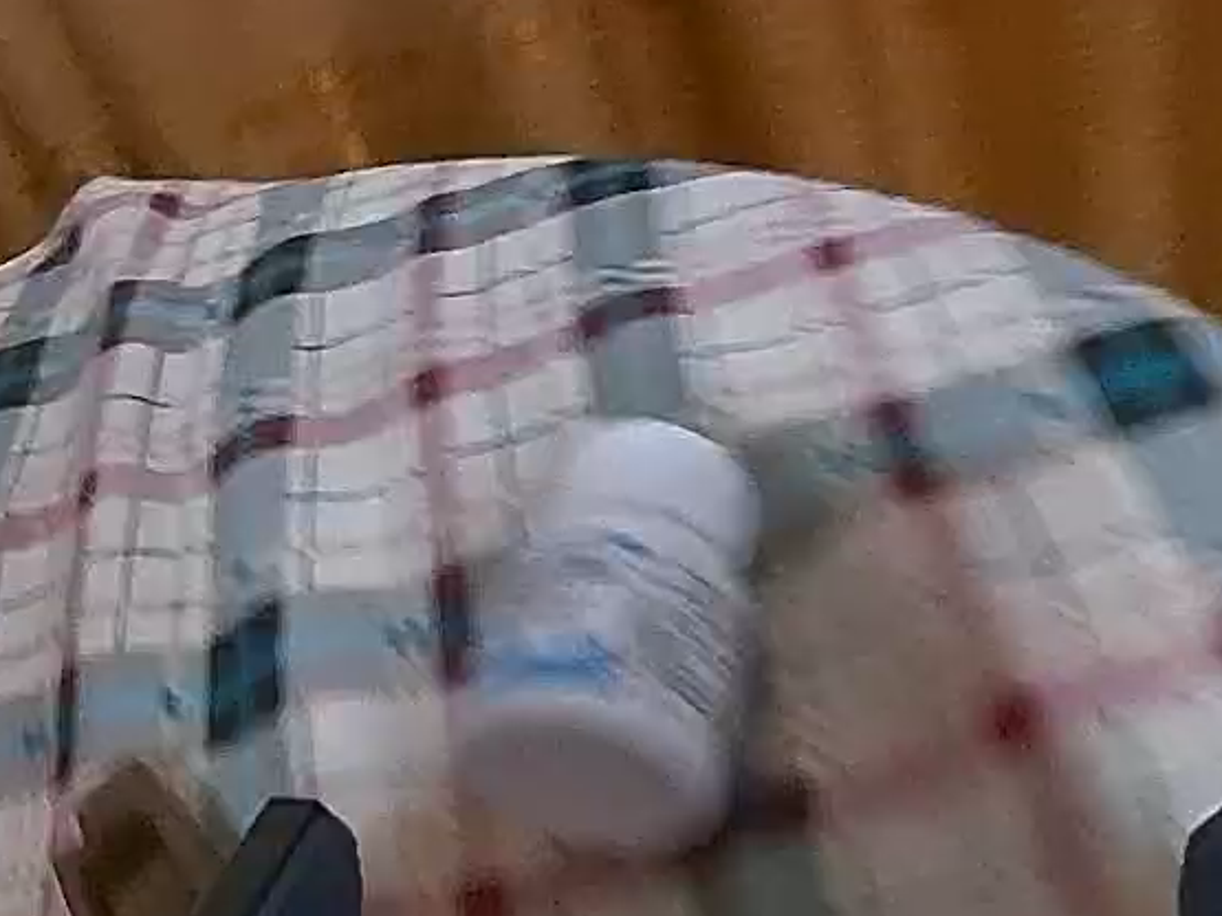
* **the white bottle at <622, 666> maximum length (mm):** 64
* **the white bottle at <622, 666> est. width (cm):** 4
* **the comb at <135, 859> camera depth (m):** 0.18
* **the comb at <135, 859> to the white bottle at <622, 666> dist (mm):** 86
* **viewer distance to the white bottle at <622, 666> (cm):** 17
